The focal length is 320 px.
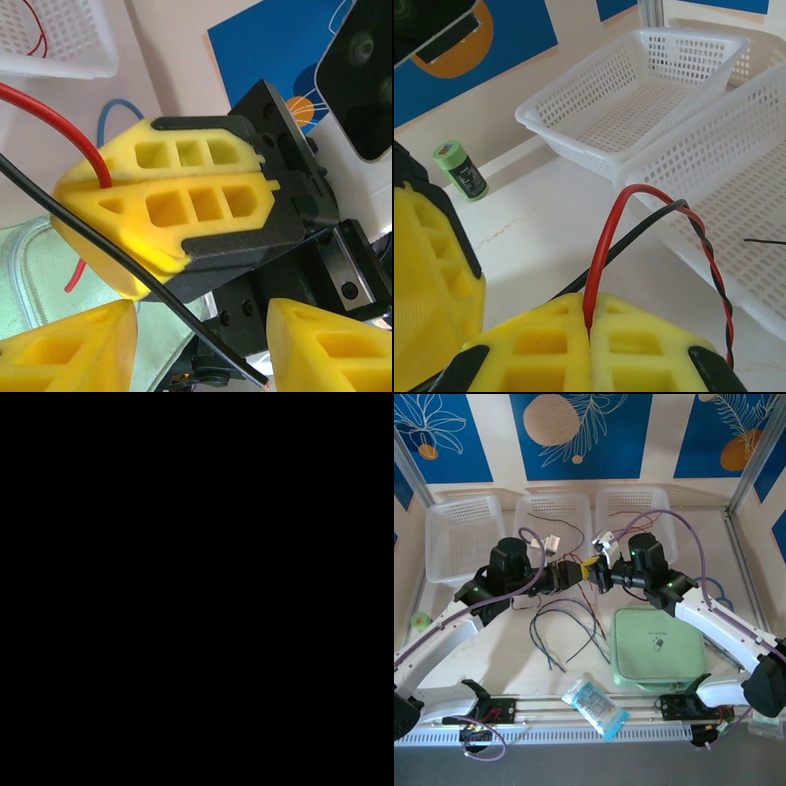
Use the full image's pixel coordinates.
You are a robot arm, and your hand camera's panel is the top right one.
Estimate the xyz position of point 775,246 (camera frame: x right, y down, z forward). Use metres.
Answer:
(0.219, 0.060, 0.380)

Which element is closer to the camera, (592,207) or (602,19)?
(592,207)

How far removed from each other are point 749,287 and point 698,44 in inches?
17.50

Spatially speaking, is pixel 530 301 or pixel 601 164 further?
pixel 601 164

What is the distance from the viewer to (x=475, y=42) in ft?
1.898

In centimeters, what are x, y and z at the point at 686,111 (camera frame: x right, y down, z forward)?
(13.9, -12.1, 46.3)

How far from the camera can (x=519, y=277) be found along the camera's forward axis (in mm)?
449

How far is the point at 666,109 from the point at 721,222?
0.931 feet

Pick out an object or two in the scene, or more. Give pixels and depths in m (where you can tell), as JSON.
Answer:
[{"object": "small green bottle", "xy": [461, 171], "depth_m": 0.534}, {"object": "black wire", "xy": [642, 226]}, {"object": "thin red wire", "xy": [606, 237]}]

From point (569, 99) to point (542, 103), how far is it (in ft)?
0.203

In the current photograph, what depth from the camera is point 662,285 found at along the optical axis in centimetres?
38.9

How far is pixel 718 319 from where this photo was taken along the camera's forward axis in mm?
347

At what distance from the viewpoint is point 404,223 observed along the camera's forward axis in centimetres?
9.4

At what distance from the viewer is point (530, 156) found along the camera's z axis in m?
0.635

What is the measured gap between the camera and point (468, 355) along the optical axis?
0.199 ft

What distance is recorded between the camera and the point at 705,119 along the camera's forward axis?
42.1 centimetres

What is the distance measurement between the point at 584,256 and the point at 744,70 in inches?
18.76
